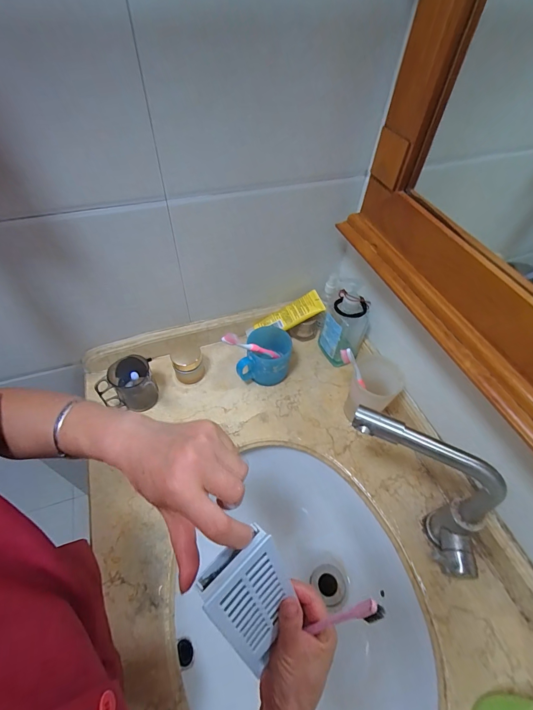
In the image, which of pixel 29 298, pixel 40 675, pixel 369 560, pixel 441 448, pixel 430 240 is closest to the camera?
pixel 40 675

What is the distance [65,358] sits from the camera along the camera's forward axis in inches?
25.19

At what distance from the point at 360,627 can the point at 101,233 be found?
0.75m

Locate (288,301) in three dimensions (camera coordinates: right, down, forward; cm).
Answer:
(4.9, -11.8, 73.7)

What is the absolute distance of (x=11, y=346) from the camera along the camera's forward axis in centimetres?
57.1

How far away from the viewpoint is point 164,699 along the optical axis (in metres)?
0.40

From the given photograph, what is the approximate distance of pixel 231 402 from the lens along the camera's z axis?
2.134ft

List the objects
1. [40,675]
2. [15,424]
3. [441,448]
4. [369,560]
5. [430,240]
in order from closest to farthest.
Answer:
[40,675], [15,424], [441,448], [430,240], [369,560]

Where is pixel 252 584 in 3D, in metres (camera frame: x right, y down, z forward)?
(-0.011, 0.173, 0.251)

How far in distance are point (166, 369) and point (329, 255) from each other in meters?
0.41

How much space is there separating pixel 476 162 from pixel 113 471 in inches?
35.50

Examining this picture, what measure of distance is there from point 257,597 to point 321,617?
0.09m

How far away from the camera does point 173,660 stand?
42.6 centimetres

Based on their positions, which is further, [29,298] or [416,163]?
[29,298]

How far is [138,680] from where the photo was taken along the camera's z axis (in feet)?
1.34

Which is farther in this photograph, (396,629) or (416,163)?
(396,629)

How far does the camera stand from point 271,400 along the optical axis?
66.1cm

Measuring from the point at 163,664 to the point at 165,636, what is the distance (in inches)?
1.07

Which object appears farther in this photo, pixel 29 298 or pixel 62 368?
pixel 62 368

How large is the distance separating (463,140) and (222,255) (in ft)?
1.60

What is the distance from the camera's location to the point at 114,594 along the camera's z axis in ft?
1.51

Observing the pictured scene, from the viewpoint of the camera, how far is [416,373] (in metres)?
0.61

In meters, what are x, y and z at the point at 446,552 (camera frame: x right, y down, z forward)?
(0.247, 0.271, 0.459)
